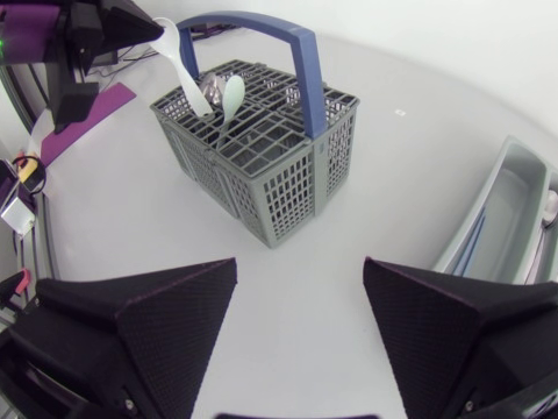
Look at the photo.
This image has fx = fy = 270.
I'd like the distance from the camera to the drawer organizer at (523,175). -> 28 centimeters
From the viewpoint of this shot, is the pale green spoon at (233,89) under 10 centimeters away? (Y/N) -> N
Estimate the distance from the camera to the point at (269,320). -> 25 centimeters
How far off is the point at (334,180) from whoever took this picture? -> 30 centimeters
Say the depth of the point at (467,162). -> 33 centimeters
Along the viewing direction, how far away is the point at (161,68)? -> 71 centimeters
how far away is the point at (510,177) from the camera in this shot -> 30 centimeters
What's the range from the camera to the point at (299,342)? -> 23 centimeters
